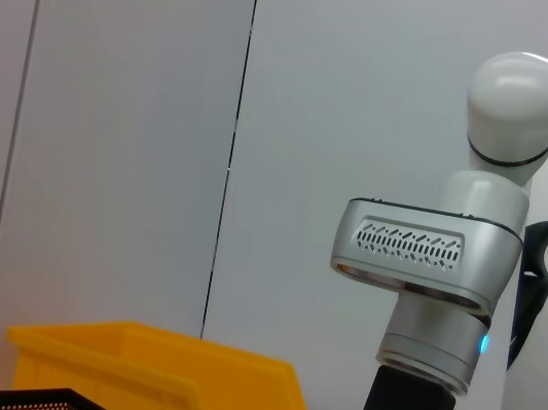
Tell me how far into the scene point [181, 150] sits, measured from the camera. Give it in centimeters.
76.7 centimeters

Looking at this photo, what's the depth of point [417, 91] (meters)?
0.844 meters

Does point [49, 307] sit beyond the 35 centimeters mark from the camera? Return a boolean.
true

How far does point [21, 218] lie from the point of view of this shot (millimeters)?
536 millimeters

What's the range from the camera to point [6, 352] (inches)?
21.3 inches

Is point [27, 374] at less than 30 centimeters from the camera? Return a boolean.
false

